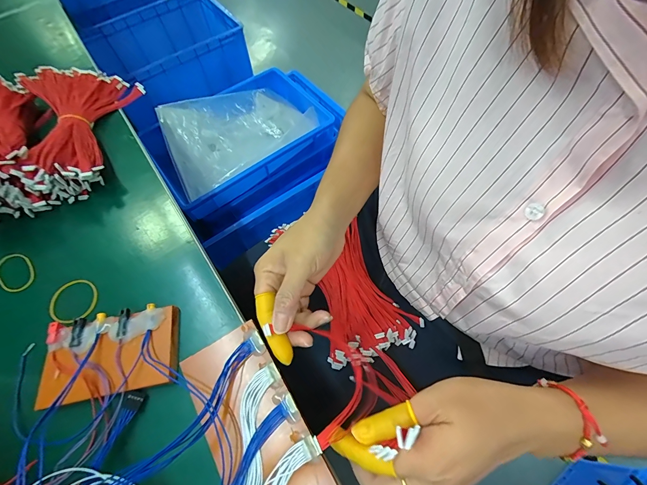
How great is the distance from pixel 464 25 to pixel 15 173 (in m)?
0.48

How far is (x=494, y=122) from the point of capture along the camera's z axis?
223mm

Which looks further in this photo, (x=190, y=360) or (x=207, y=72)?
(x=207, y=72)

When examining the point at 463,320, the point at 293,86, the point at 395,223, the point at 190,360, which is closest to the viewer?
the point at 190,360

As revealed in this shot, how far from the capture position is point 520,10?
185 mm

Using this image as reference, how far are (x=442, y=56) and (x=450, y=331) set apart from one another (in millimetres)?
294

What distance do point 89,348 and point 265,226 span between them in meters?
0.50

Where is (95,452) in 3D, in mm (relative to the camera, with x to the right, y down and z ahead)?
(-184, 169, 247)

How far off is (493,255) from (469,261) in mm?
22

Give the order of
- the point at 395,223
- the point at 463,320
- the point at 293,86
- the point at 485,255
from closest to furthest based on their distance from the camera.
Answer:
the point at 485,255 → the point at 463,320 → the point at 395,223 → the point at 293,86

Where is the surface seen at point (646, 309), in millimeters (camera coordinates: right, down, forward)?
(194, 40, 184)

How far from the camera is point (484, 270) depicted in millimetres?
254

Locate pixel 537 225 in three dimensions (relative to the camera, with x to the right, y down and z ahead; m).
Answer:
(0.156, -0.013, 0.224)

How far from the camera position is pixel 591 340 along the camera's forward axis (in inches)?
8.33

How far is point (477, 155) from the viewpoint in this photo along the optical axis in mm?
235

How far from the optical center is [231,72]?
115.2cm

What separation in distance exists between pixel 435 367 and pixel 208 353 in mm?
271

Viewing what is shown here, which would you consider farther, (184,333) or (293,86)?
(293,86)

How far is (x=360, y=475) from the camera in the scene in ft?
0.79

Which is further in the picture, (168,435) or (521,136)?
(168,435)

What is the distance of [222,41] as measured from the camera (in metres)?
1.07

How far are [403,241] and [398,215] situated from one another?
32mm

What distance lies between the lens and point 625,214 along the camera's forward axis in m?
0.19
